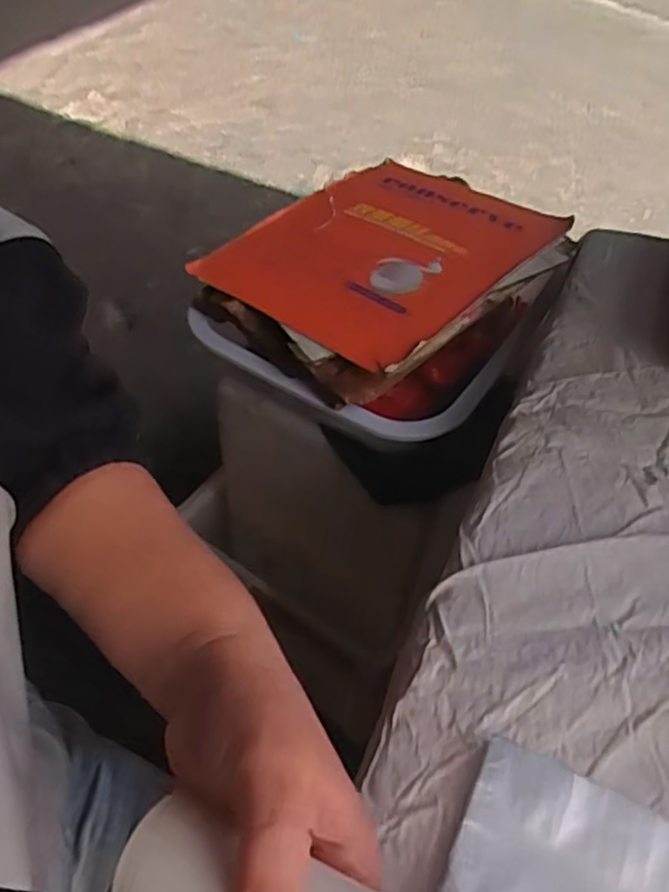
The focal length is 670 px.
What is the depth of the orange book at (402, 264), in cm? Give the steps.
Edges: (185, 267), (572, 219)
Real size ~ 38.5 cm
Size in pixels = sqrt((572 - 185)**2 + (267 - 219)**2) = 390 px
Distance from the camera = focal length * real size / size in pixels = 670 * 38.5 / 390 = 66.1 cm
